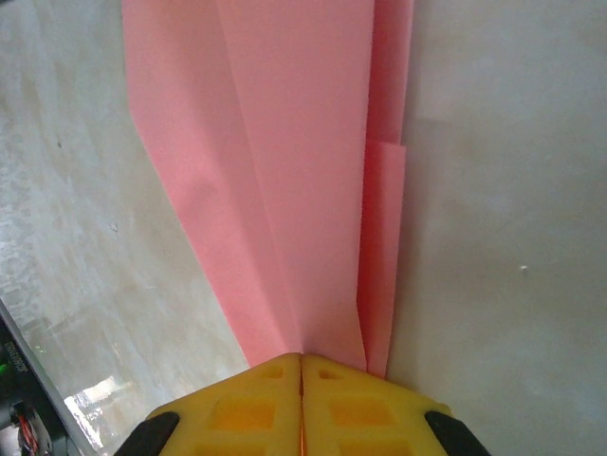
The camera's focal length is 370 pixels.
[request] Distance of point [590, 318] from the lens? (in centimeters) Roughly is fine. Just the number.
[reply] 5
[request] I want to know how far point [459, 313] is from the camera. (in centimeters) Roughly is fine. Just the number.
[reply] 7
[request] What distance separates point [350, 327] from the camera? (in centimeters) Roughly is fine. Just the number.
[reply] 8
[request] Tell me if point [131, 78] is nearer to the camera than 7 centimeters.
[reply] no
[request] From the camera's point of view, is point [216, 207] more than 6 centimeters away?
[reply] yes
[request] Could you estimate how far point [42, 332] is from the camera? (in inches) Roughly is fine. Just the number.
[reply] 11
